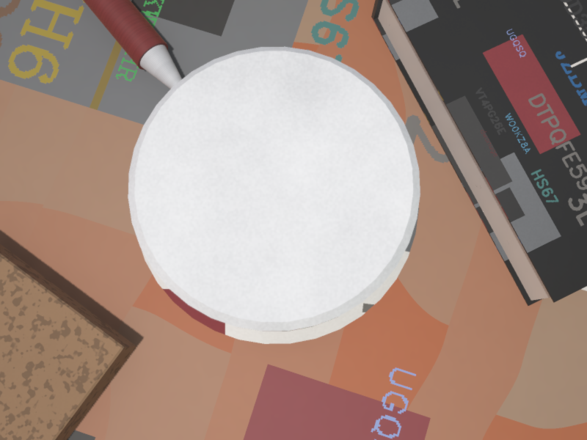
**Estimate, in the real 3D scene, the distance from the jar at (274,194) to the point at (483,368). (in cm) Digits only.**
15.5

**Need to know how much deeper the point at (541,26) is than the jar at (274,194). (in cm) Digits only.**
11.0

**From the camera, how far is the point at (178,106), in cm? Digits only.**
15.8

